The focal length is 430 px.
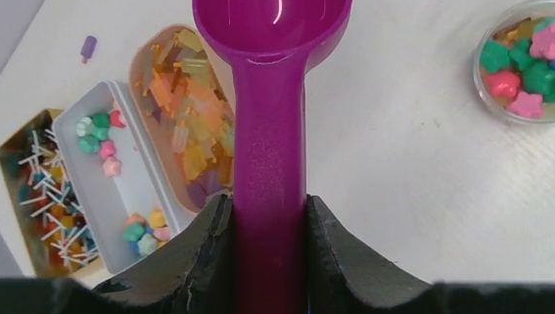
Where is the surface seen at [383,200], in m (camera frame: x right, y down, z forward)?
(0.093, 0.038, 0.375)

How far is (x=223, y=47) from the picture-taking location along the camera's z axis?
0.140 m

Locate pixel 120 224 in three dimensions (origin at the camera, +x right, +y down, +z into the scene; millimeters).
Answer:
(-177, 76, 479)

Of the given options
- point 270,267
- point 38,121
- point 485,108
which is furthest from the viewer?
point 38,121

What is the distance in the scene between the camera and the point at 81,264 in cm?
50.7

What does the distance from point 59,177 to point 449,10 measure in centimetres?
47.6

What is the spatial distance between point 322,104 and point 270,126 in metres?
0.276

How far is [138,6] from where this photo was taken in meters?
0.496

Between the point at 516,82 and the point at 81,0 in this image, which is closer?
the point at 516,82

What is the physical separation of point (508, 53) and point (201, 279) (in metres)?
0.310

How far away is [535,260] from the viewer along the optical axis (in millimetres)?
325

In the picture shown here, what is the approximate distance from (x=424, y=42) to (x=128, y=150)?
0.342 meters

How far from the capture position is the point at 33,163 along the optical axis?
1.766 feet

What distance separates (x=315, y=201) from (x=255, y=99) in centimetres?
3.7

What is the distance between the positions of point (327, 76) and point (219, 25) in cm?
26.0

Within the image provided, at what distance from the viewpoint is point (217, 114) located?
1.422 ft

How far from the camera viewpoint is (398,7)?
1.209 ft

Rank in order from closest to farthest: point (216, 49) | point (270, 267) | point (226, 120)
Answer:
point (270, 267) < point (216, 49) < point (226, 120)

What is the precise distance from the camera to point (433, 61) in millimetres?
356

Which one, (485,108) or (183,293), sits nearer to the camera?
(183,293)

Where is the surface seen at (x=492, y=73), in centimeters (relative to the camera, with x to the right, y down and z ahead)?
(15.9, -6.1, 31.1)

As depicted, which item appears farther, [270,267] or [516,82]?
[516,82]

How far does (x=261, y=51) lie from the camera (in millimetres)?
141
